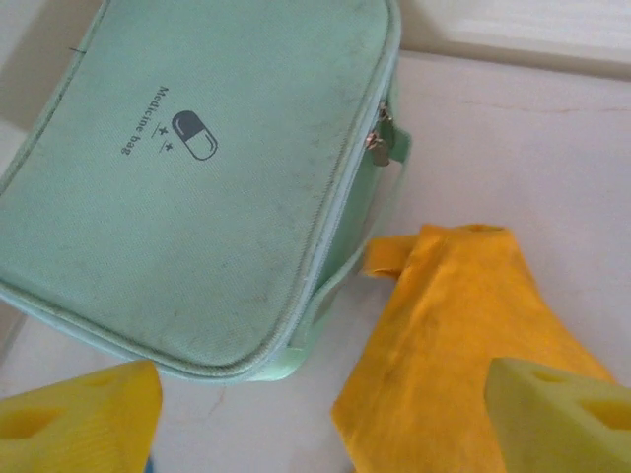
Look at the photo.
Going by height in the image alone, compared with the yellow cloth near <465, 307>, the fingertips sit lower.
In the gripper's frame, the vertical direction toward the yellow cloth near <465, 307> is down.
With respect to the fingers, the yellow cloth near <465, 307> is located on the right.
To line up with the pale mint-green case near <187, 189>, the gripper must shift left.
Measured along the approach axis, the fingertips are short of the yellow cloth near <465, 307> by 12 centimeters.
